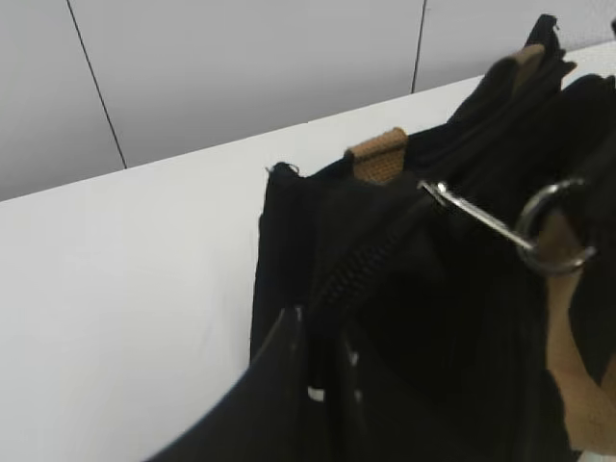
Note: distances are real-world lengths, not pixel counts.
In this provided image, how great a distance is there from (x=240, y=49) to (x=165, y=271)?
0.912 feet

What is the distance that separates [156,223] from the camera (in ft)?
1.466

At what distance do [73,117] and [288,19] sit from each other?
261 millimetres

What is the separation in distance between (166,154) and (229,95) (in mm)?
107

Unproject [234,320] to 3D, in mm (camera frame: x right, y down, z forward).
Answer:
(-59, 79, 362)

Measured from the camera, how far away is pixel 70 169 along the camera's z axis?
555 millimetres

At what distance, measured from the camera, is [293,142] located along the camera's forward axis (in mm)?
532

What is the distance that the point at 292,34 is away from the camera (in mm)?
552

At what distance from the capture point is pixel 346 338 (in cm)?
9.8

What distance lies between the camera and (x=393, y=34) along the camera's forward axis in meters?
0.599

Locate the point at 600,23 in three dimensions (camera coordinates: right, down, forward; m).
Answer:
(0.434, -0.290, 0.713)

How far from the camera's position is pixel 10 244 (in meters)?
0.438

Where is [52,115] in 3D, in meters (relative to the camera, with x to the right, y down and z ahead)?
(-0.277, -0.109, 0.510)

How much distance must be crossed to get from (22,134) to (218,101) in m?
0.212

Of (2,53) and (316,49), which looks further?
(316,49)

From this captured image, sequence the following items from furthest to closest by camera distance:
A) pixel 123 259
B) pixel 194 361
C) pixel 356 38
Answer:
pixel 356 38 → pixel 123 259 → pixel 194 361

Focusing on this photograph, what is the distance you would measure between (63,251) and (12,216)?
3.44 inches

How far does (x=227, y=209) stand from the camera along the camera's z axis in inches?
17.92

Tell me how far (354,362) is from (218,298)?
30.3cm

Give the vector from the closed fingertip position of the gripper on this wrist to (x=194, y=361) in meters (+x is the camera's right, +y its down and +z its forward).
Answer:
(-0.085, 0.071, 0.219)

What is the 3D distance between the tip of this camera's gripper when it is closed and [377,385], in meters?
0.039

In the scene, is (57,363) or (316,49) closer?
(57,363)

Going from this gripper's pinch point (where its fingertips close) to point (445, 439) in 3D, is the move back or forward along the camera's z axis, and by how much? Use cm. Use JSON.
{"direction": "back", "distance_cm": 5.2}

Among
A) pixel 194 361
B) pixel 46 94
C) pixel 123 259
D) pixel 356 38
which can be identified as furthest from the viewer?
pixel 356 38

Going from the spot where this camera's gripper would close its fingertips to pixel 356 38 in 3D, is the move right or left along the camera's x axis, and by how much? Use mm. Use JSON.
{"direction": "right", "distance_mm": 54}

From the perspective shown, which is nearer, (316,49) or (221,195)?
(221,195)

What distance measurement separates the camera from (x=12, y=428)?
31.0 centimetres
